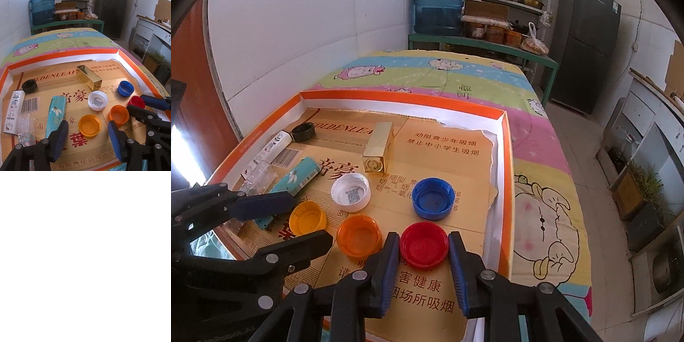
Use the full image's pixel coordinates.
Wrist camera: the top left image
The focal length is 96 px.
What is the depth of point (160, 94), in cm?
14.1
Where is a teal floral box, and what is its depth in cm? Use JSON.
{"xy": [56, 115], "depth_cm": 12.1}
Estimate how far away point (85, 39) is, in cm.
35.5
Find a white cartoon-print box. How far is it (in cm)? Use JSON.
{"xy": [13, 111], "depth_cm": 11.4}
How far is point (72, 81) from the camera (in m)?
0.176
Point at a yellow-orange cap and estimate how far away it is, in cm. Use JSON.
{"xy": [90, 125], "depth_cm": 12.7}
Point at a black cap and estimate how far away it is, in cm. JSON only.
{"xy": [29, 86], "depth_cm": 15.1}
